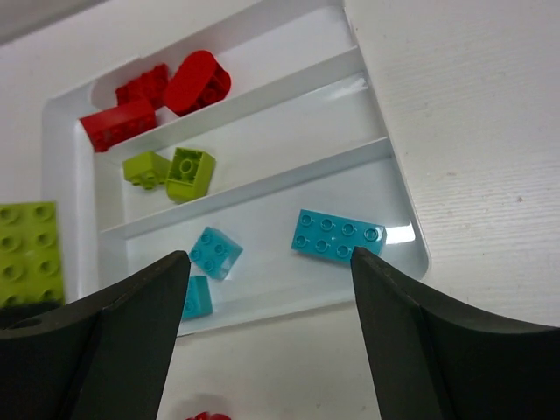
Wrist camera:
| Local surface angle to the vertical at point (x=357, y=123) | 90 deg |
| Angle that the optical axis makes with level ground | 66 deg |
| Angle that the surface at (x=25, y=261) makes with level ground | 55 deg |
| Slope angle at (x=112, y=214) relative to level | 88 deg |
